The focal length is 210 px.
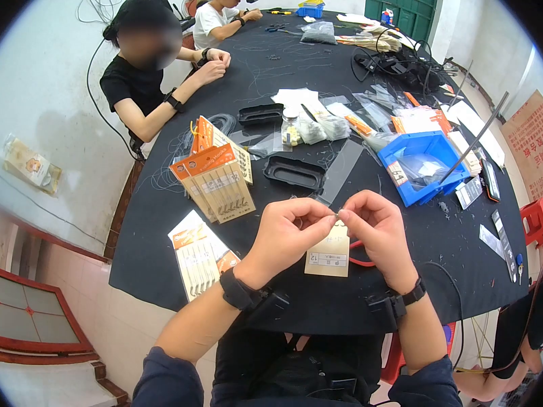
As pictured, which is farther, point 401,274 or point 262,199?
point 262,199

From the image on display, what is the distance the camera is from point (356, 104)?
479mm

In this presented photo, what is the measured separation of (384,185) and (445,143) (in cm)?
19.5

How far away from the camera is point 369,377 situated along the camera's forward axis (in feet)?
1.03

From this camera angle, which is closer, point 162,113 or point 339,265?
point 339,265

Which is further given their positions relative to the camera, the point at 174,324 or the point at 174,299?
the point at 174,299

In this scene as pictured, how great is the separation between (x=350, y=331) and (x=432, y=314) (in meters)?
0.14

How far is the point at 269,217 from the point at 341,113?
359 millimetres

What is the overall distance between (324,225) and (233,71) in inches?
24.47

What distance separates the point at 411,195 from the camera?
0.32m

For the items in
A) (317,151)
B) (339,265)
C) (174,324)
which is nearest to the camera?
(174,324)

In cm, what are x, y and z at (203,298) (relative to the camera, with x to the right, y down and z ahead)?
(-9.3, 12.9, 25.4)

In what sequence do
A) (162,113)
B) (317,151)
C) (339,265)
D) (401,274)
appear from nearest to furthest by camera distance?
1. (401,274)
2. (339,265)
3. (317,151)
4. (162,113)

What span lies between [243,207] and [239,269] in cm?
13.4

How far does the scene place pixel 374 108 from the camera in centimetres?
47.1

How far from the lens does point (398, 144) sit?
34.3 cm

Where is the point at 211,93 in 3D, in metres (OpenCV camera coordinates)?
(-0.177, -0.335, 0.553)

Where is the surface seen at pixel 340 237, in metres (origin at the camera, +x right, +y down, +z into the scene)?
(0.115, 0.055, 0.330)

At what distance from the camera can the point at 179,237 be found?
0.35 meters

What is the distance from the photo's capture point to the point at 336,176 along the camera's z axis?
39.3cm

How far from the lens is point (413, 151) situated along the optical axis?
372mm

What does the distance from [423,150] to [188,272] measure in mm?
548

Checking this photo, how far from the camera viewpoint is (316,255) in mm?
322
